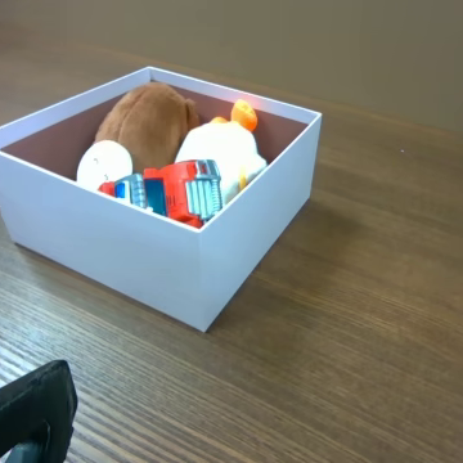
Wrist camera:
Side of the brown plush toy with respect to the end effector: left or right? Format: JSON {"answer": "left"}
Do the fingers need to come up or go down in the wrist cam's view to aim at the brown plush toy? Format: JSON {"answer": "up"}
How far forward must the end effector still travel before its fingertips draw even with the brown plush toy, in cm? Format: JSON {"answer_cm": 28}
